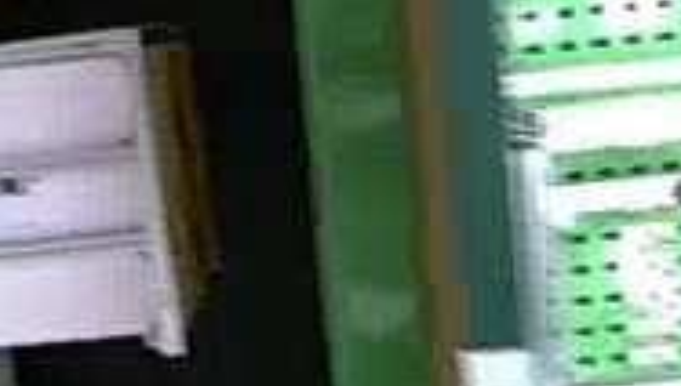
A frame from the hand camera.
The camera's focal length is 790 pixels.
How far away does pixel (216, 376) sit from the point where this was shot? In meters, please. A rough figure will do. Number only.
Answer:
1.3
Depth of pixel (194, 344) from the viewer? In meters, please. A rough figure will do. Number only.
Answer:
1.3
Pick the farther one: pixel (646, 158) or pixel (20, 318).
Answer:
pixel (646, 158)
For this image, determine the depth of pixel (60, 369). In meters, please. A rough figure will do. Number only.
Answer:
1.3
Determine the distance from pixel (318, 300) to pixel (60, 369). In meters, please. A rough figure will do. Number only.
Answer:
0.4
